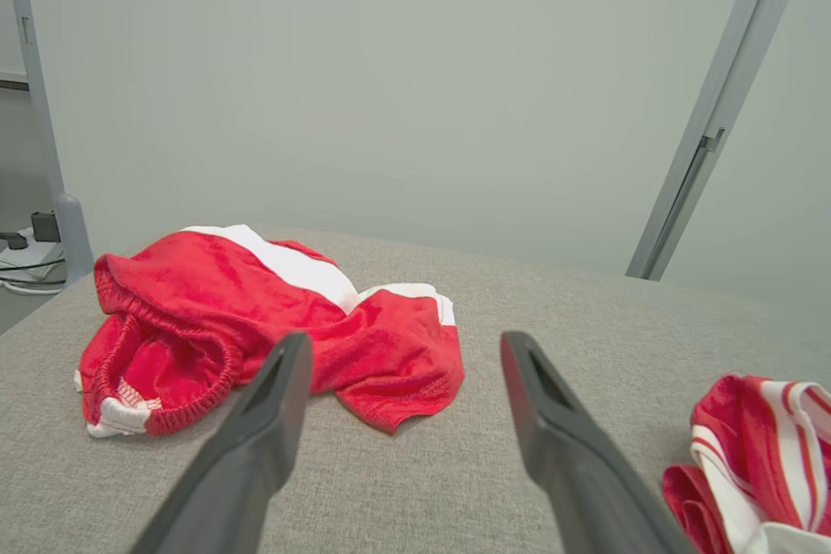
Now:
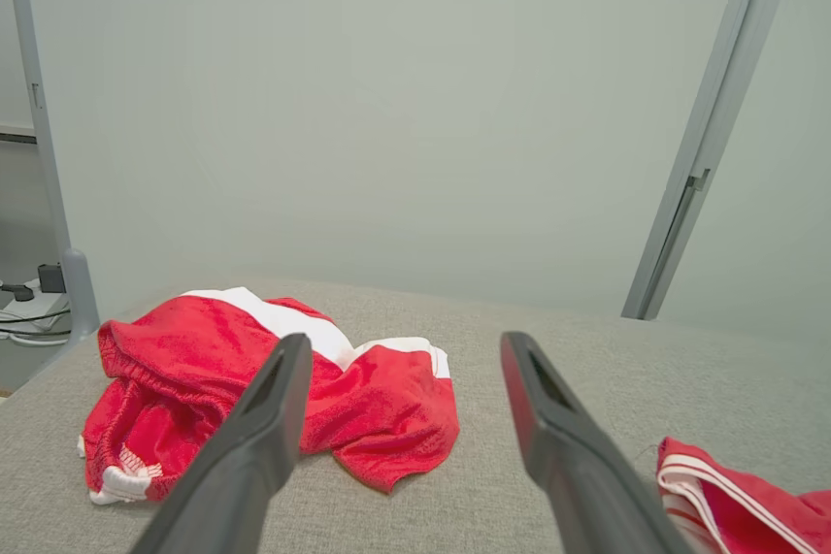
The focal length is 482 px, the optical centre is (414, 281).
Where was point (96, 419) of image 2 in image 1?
[93, 353]
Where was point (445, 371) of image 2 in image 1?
[450, 318]
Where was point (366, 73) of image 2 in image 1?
[372, 15]
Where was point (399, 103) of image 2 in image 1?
[406, 49]
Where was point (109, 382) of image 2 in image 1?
[105, 318]
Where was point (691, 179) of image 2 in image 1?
[703, 139]
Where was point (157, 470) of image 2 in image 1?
[157, 403]
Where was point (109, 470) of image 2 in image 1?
[106, 401]
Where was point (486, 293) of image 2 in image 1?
[488, 251]
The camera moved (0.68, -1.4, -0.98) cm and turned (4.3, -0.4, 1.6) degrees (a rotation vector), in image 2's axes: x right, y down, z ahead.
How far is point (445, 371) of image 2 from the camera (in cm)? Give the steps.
Same point in image 1: (450, 318)
Lens distortion: small
With the camera's turn undone = (450, 318) rotated by (-4.3, 0.4, -1.6) degrees = (455, 354)
Shift in y = 354 − 371 = -17 px
Pixels from centre = 354 − 281 = 73 px
Depth = (focal length × move down − pixels from centre × move ahead) / shift = (482 × (-1.4) − 73 × (-0.98)) / (-17) = (-674.8 − (-71.54)) / (-17) = -603.26 / (-17) = 35.5 cm
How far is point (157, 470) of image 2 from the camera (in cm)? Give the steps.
Same point in image 1: (157, 403)
Lens distortion: small
With the camera's turn undone = (157, 403) rotated by (-4.3, 0.4, -1.6) degrees = (160, 449)
Shift in y = 449 − 470 = -21 px
Pixels from centre = 449 − 281 = 168 px
Depth = (focal length × move down − pixels from centre × move ahead) / shift = (482 × (-1.4) − 168 × (-0.98)) / (-21) = (-674.8 − (-164.64)) / (-21) = -510.16 / (-21) = 24.3 cm
